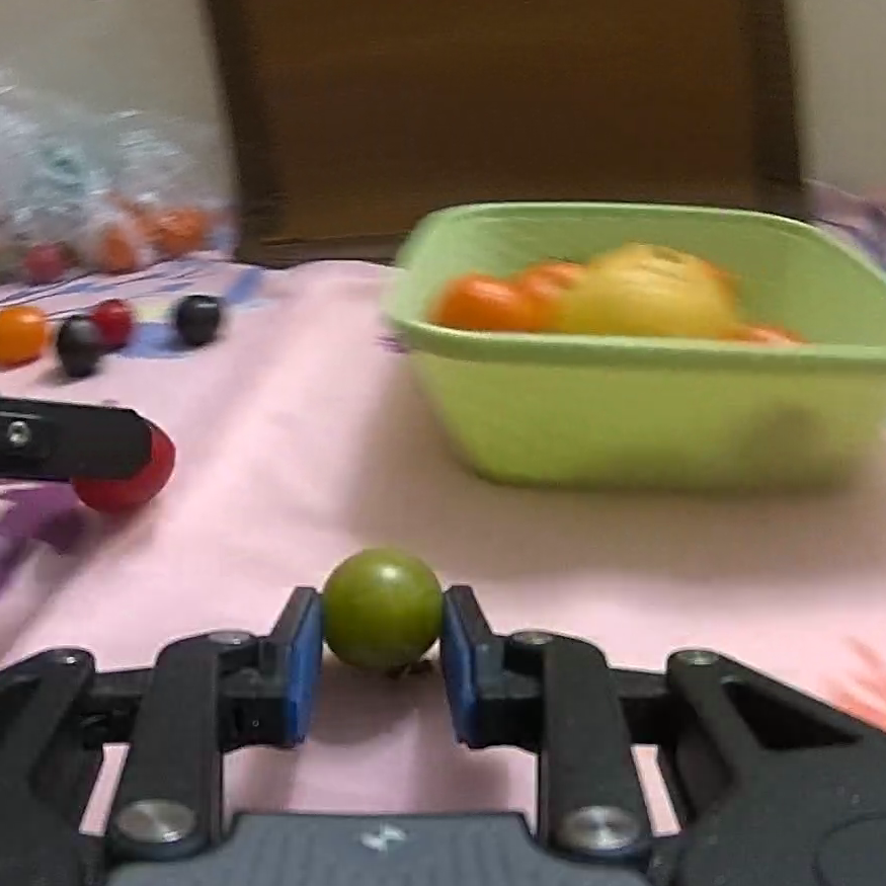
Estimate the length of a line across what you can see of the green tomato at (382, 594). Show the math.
Real size ≈ 2.3 cm
Edge pixels: (382, 548), (382, 672)
Size in pixels = 672 - 548 = 124 px
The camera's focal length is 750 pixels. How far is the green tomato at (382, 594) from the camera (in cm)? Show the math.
Distance = focal length × real size / size in pixels = 750 × 2.3 / 124 = 13.9 cm
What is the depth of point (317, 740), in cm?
14.7
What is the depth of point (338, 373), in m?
0.29
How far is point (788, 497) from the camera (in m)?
0.20
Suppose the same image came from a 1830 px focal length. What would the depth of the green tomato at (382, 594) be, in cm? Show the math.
Distance = focal length × real size / size in pixels = 1830 × 2.3 / 124 = 33.9 cm
